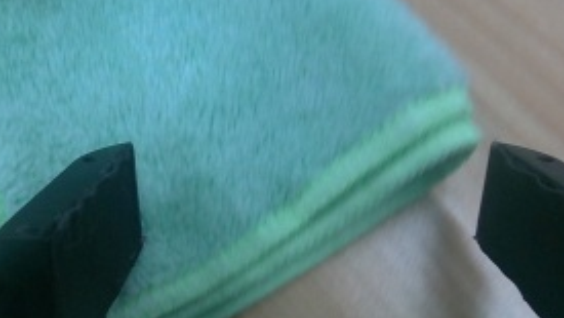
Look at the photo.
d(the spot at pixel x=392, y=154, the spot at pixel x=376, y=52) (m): 0.023
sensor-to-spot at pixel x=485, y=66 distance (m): 0.136
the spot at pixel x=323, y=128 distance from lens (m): 0.097
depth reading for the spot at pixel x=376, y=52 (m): 0.099
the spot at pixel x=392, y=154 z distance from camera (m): 0.095
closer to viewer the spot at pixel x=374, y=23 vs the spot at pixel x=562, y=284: spot at pixel x=562, y=284
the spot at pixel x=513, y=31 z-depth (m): 0.140
